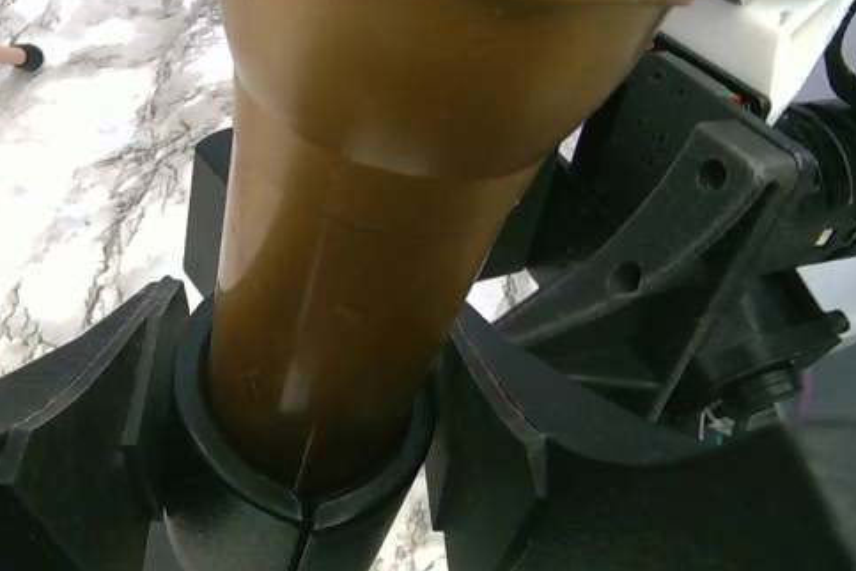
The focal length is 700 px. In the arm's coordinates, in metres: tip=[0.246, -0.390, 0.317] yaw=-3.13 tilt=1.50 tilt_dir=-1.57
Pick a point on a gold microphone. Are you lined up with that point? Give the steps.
Gold microphone: pixel (380, 135)
Where the gripper would land if lowered straight down: (212, 553)
Offset right in the picture ≈ -0.004 m
Offset up in the picture ≈ -0.025 m, ignoring height (the point only appears above the landing spot because of the viewpoint)
Picture right, in the arm's axes = (cos(yaw), sin(yaw)) = (cos(-3.13), sin(-3.13)) = (-1.000, -0.012)
Picture up, in the arm's axes = (-sin(yaw), cos(yaw)) = (0.012, -1.000)
Move = offset right × picture right + offset up × picture up = -0.004 × (-1.000, -0.012) + (-0.025) × (0.012, -1.000) = (0.004, 0.025) m
Goal = tip + move = (0.246, -0.390) + (0.004, 0.025) = (0.250, -0.365) m
Length of the move = √(0.004² + 0.025²) = 0.025 m
Lined up (within 0.02 m)? 0.025 ≥ 0.02, so no
